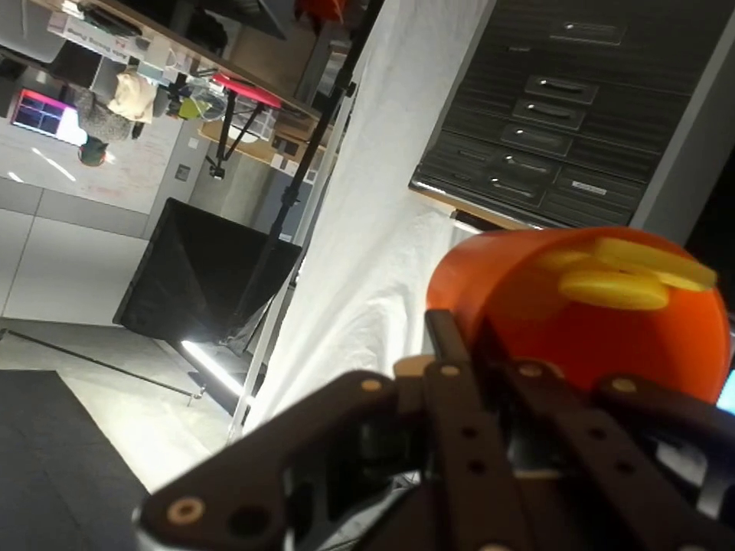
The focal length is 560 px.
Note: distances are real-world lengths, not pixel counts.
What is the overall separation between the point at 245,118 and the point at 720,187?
1.792m

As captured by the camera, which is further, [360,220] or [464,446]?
[360,220]

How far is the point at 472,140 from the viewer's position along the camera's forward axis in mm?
1608

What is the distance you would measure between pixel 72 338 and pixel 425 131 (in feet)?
13.684

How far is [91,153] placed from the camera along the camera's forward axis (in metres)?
4.336

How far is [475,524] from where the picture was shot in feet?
0.242

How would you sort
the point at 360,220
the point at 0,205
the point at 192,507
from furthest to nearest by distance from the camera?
the point at 0,205
the point at 360,220
the point at 192,507

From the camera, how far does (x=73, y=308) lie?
494.1 centimetres

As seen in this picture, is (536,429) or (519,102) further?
(519,102)

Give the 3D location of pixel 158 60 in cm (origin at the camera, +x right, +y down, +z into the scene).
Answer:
(-81.5, -83.6, 216.9)

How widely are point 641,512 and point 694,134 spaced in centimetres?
146.2

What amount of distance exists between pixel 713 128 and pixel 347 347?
125.8cm

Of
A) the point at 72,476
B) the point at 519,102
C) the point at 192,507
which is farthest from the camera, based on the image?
the point at 72,476

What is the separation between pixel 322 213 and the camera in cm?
172.3

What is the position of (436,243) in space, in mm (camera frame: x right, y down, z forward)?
(255, -117, 2082)

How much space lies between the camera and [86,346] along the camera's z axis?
15.590 feet

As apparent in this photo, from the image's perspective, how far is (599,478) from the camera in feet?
0.283

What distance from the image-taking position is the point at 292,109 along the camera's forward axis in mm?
2246

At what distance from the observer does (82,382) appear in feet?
13.905

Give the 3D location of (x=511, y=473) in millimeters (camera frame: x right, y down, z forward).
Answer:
(22, 31, 87)

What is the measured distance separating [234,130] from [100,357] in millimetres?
3028

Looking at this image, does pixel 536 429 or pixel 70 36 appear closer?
pixel 536 429

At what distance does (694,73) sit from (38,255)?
476.5cm
